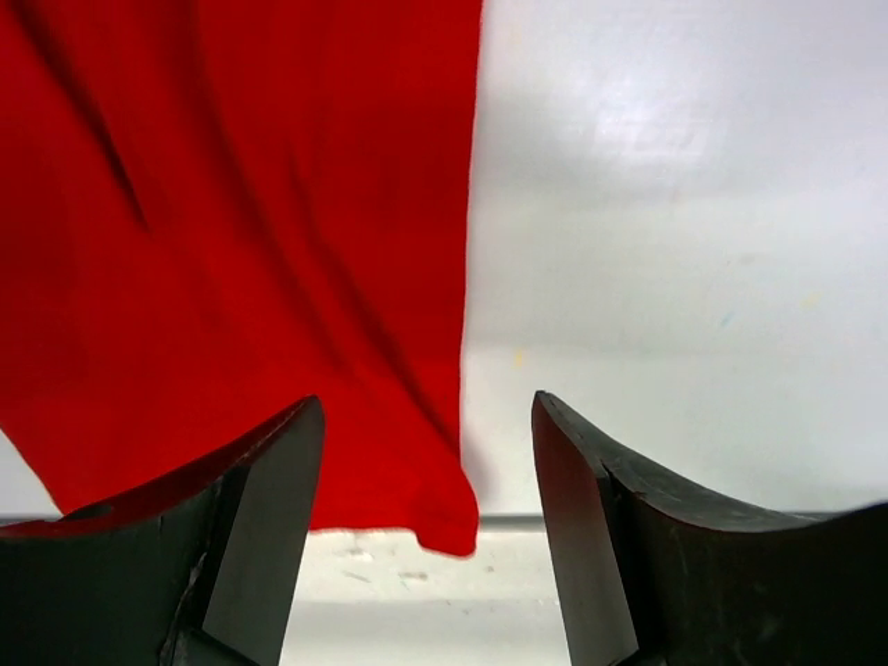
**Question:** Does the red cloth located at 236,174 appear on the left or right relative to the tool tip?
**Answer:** left

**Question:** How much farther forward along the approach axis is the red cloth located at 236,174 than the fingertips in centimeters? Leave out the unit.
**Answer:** 8.0

